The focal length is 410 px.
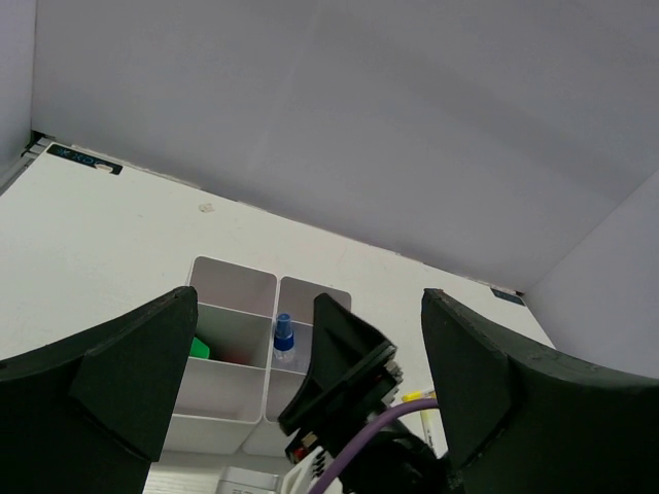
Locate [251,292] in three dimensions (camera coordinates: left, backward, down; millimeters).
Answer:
(81, -470, 49)

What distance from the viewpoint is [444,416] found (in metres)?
0.12

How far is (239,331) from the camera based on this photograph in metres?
0.44

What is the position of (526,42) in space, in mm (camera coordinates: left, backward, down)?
(-352, -687, -358)

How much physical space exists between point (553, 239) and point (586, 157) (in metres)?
0.22

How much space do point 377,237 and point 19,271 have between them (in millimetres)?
669

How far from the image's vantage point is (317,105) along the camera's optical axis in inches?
28.41

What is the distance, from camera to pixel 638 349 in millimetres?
824

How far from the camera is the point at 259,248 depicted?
2.321 ft

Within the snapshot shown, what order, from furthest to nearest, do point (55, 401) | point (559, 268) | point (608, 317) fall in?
1. point (559, 268)
2. point (608, 317)
3. point (55, 401)

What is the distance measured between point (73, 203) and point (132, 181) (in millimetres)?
117

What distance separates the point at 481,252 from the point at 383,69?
52.4cm

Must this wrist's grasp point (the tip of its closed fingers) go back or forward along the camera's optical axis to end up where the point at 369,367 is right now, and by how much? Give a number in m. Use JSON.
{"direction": "forward", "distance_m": 0.134}

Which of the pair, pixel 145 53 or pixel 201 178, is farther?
pixel 201 178

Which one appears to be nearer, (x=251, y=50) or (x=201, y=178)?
(x=251, y=50)

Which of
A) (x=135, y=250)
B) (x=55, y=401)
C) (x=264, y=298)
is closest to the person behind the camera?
(x=55, y=401)

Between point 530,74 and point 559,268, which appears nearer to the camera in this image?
point 530,74

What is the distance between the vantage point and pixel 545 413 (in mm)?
65

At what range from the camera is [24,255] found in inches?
19.33

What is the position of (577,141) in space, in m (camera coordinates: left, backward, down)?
(-0.525, -0.822, -0.225)

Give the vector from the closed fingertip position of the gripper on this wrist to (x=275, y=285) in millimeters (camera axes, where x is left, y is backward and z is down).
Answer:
(47, -306, 22)

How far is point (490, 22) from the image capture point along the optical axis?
0.66m

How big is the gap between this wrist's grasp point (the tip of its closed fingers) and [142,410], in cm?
6.6

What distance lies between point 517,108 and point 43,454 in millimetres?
866

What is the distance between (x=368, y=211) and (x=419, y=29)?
0.36 metres

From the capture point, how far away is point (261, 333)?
0.45 m

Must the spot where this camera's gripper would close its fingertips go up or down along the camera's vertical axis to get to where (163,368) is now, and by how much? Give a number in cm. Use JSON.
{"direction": "down", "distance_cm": 1.8}
